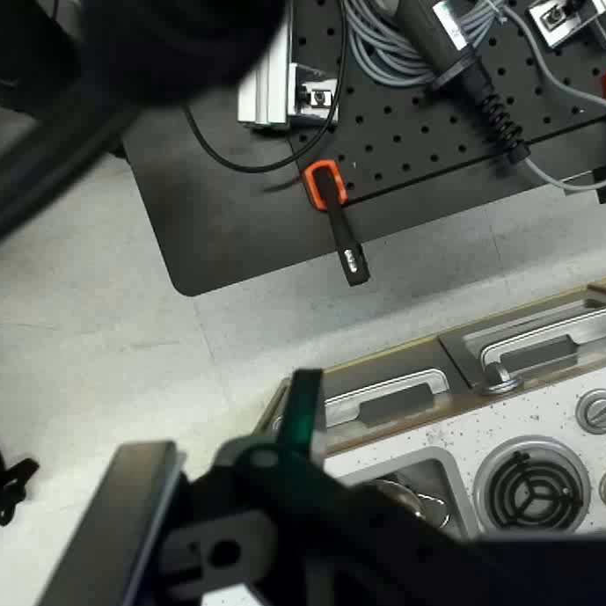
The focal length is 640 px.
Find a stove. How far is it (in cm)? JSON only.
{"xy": [533, 480], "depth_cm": 74.8}
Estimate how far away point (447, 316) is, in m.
1.288
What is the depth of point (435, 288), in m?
1.280
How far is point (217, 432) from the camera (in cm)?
126.1
